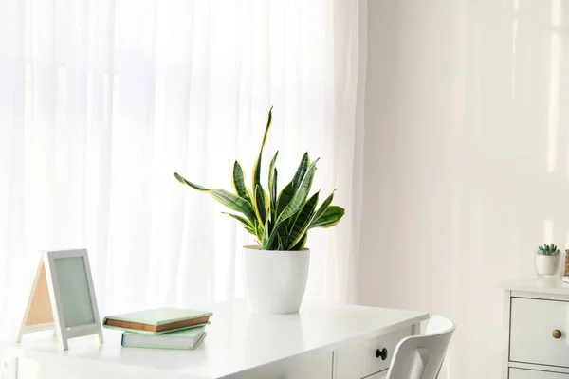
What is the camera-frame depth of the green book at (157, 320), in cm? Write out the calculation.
Edges: (102, 320), (209, 320)
Physical size parallel to the image plane ≈ 21.9 cm
Size in pixels = 209 - 102 = 107 px
Focal length ≈ 800 px
Distance = focal length * physical size / size in pixels = 800 * 21.9 / 107 = 163.7 cm
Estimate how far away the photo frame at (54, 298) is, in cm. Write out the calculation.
Edges: (63, 250), (64, 350)
Physical size parallel to the image plane ≈ 20.1 cm
Size in pixels = sqrt((64 - 63)^2 + (350 - 250)^2) = 100 px
Distance = focal length * physical size / size in pixels = 800 * 20.1 / 100 = 160.8 cm
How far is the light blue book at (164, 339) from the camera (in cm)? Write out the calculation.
Edges: (121, 342), (205, 336)
Physical size parallel to the image plane ≈ 16.7 cm
Size in pixels = sqrt((205 - 121)^2 + (342 - 336)^2) = 84 px
Distance = focal length * physical size / size in pixels = 800 * 16.7 / 84 = 159.0 cm
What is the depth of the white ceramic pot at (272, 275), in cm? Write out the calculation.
Edges: (276, 250), (276, 314)
Physical size parallel to the image plane ≈ 16.3 cm
Size in pixels = 314 - 250 = 64 px
Distance = focal length * physical size / size in pixels = 800 * 16.3 / 64 = 203.8 cm
